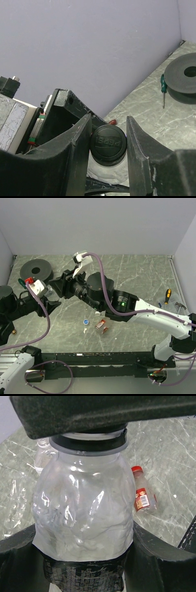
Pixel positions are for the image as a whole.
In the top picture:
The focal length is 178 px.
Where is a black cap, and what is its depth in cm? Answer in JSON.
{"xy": [108, 142], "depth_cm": 13.6}
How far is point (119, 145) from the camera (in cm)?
13.5
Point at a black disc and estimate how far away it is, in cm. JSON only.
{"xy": [193, 75], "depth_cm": 64.4}
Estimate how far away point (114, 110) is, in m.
0.755
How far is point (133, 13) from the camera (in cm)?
65.1
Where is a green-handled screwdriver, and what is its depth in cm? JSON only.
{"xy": [163, 83], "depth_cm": 70.9}
